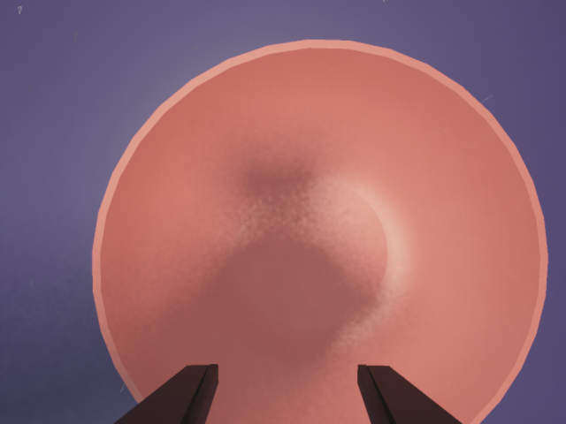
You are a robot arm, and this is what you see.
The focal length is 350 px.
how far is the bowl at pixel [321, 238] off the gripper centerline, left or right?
17 millimetres right
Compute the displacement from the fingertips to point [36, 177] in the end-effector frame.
124 millimetres left, 53 millimetres up and 82 millimetres forward
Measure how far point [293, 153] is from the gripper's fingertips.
about 103 millimetres
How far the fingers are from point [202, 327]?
about 81 millimetres
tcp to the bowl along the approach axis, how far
about 82 millimetres
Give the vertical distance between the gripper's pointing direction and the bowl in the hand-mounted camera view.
22 millimetres up
